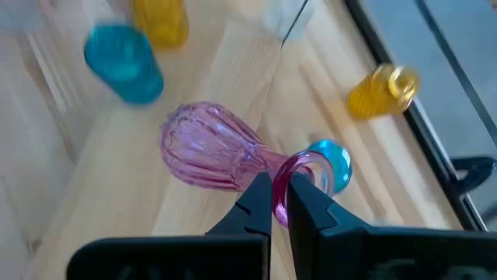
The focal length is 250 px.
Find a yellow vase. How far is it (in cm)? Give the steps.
Pixel: (161, 18)
Edge pixels: (136, 24), (188, 24)
Span in pixels = 188 − 136 = 52 px
Real span ≈ 6.3 cm
Depth = focal length × real span / span in pixels = 250 × 6.3 / 52 = 30.3 cm
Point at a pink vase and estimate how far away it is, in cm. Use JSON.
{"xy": [216, 155], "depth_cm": 14.6}
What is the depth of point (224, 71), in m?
0.353
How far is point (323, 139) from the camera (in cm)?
41.3
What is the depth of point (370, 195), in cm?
41.2
